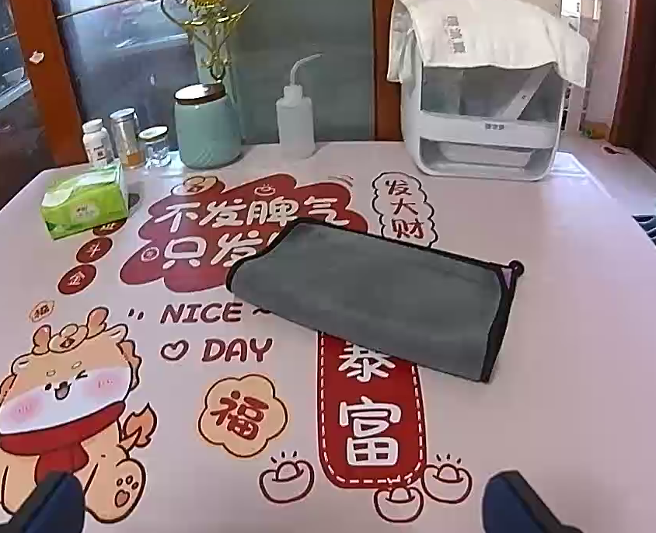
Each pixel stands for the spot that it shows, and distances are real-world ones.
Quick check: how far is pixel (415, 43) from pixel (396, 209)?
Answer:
250 mm
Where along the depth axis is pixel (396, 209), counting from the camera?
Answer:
688 mm
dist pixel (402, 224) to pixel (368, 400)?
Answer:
303 mm
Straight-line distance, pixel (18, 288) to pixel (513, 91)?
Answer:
794 mm
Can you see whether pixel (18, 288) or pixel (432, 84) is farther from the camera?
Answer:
Pixel (432, 84)
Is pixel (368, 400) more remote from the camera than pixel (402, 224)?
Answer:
No
